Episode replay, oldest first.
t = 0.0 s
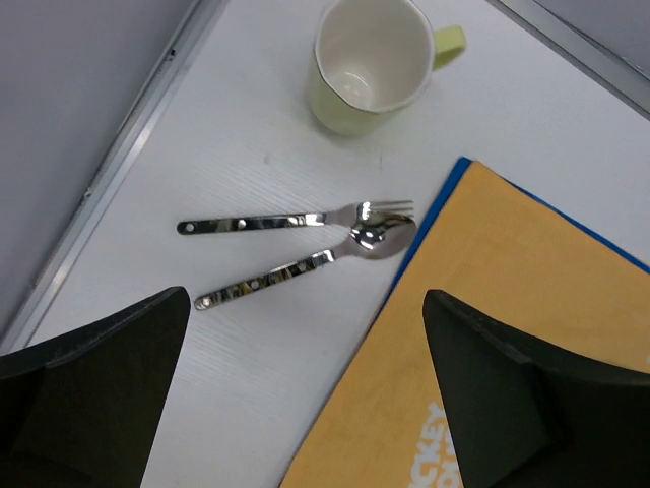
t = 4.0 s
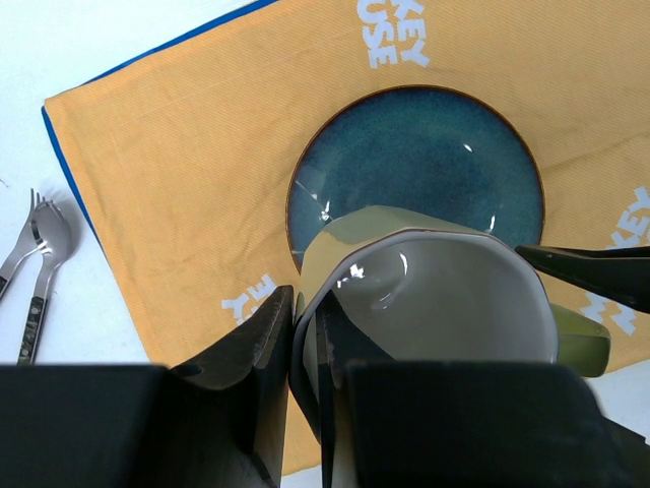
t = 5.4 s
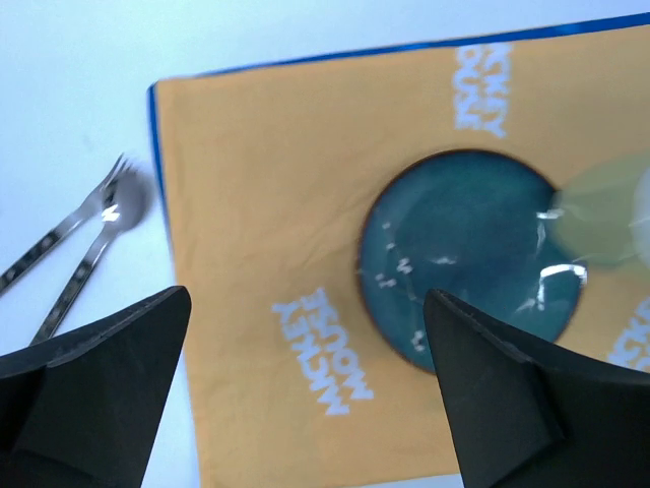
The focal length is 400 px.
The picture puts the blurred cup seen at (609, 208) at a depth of 38.8 centimetres.
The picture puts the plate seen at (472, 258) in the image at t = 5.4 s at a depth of 38.0 centimetres.
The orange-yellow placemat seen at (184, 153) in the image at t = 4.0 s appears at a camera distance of 35.6 centimetres.
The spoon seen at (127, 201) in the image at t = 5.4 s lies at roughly 37.5 centimetres from the camera.
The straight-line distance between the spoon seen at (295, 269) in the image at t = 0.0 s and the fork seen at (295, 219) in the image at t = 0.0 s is 4.6 centimetres.
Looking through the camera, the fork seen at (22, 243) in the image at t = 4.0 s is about 37.6 centimetres away.
